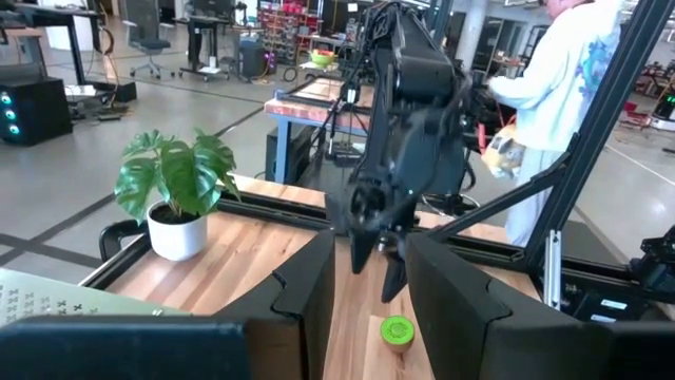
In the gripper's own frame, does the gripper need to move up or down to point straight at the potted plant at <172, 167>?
Move down.
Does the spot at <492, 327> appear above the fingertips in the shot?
No.
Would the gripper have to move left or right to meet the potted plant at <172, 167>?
Confirmed: left.
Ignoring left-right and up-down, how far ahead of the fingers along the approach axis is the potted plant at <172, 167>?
36.6 centimeters ahead.
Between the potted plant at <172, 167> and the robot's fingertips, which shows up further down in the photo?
In the photo, the robot's fingertips appear further down.
